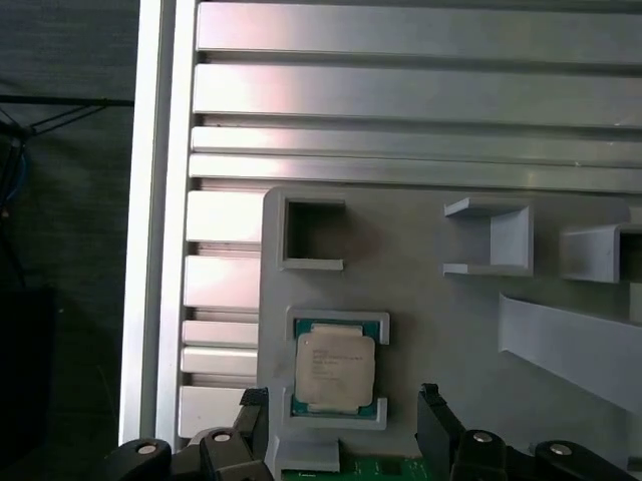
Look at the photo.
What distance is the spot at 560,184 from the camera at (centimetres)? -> About 23.9 cm.
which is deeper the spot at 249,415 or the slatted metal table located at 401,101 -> Probably the slatted metal table located at 401,101.
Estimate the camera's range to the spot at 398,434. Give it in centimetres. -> About 23.0 cm.
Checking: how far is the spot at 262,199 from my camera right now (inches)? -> Maybe 9.5 in.
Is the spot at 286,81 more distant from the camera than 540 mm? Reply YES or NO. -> NO
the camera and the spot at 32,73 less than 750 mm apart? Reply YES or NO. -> NO
